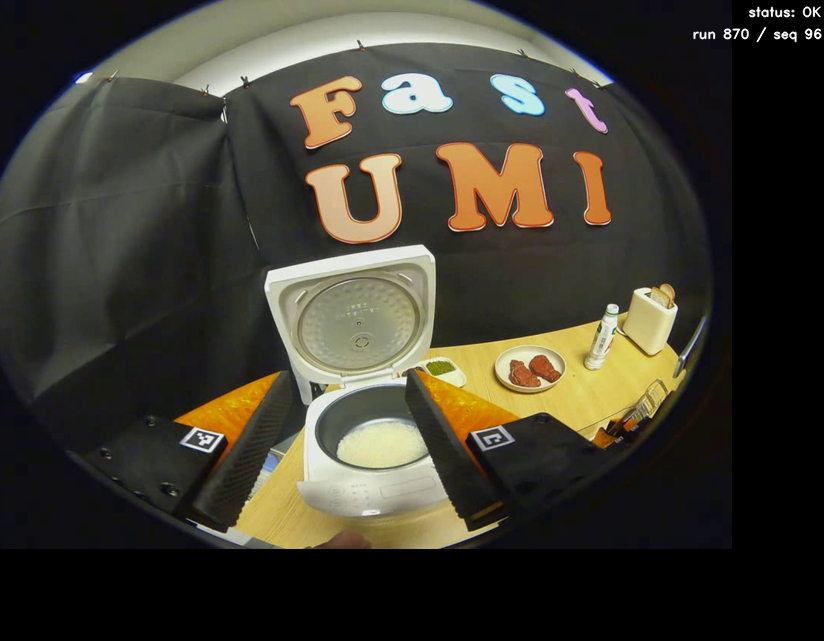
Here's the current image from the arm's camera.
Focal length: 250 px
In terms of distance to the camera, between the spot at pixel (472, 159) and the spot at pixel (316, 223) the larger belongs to the spot at pixel (316, 223).
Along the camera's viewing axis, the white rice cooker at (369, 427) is 386 mm out.
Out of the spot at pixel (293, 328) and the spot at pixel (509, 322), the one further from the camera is the spot at pixel (509, 322).
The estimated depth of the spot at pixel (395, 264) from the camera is 316 mm.
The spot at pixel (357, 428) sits 385 mm from the camera.
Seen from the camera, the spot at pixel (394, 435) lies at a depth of 359 mm.
